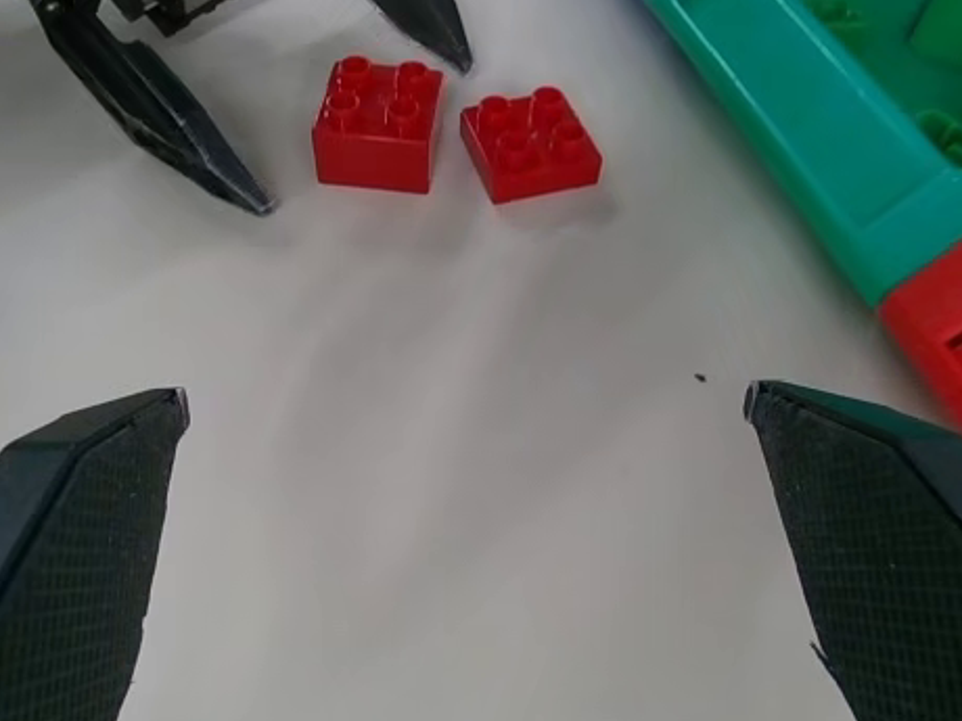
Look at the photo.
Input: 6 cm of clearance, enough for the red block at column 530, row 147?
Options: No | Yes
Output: Yes
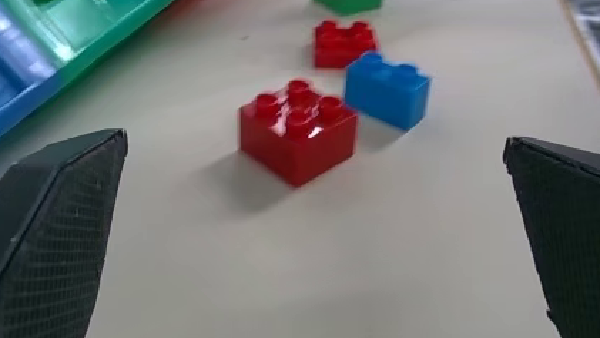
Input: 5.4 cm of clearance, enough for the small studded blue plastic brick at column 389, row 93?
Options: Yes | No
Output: Yes
